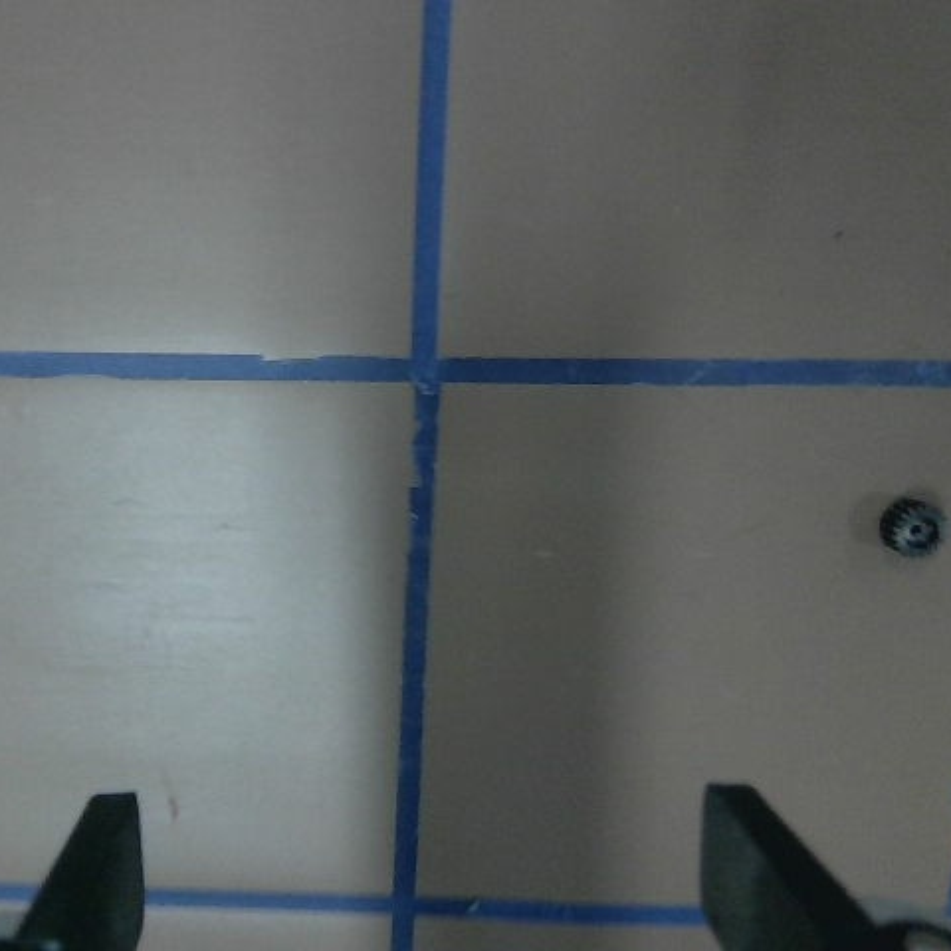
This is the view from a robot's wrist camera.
| lateral gap to the small black toothed bearing gear at (914, 526) | right 0.21 m |
